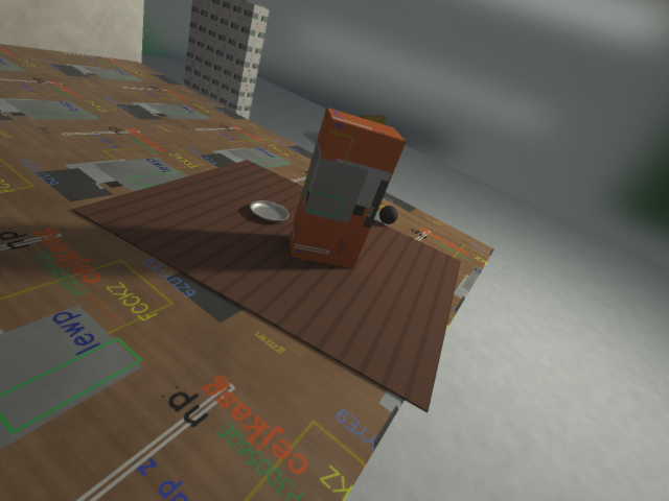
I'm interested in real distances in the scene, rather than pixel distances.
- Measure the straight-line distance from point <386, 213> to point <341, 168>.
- 21.4cm
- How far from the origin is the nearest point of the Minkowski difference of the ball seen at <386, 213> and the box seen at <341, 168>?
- 11.6cm
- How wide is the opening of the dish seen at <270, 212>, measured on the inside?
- 4.9cm
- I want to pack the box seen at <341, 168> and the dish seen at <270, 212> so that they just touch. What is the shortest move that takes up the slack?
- 2.4cm
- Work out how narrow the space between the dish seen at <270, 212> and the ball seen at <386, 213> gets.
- 15.6cm
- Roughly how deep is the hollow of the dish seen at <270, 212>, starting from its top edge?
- 0.6cm
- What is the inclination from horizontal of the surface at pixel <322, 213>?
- 90 degrees
